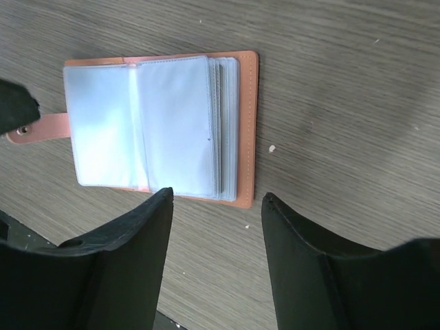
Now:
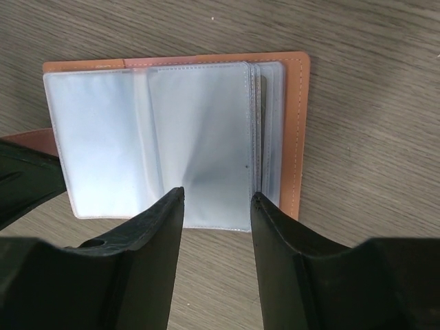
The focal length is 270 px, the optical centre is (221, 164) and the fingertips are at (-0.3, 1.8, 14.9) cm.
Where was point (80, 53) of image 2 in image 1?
[101, 53]
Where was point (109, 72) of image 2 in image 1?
[111, 67]
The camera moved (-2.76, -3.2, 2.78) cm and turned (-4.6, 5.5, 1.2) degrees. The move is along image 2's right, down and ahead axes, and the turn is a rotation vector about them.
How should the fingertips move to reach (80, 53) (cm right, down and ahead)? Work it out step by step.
Same point in image 1: (101, 53)
Lens distortion: small
Corrected for the turn = (101, 53) rotated by (4.6, -5.5, -1.2) degrees = (60, 23)
Parallax in y = 23 - 53 = -30 px
Pixels from centre = 23 - 164 = -141 px
Depth = (focal length * move down - pixels from centre * move ahead) / parallax = (270 * (-3.2) - (-141) * 2.78) / (-30) = (-864 - (-391.98)) / (-30) = -472.02 / (-30) = 15.7 cm
Right of the camera ~ -8.3 cm
Down from the camera ~ -6.6 cm
From the fingertips = (right, down, depth) - fingertips = (-8.3, -6.6, 15.7) - (-0.3, 1.8, 14.9) = (-8.0, -8.4, 0.8) cm
Between the fingers? no
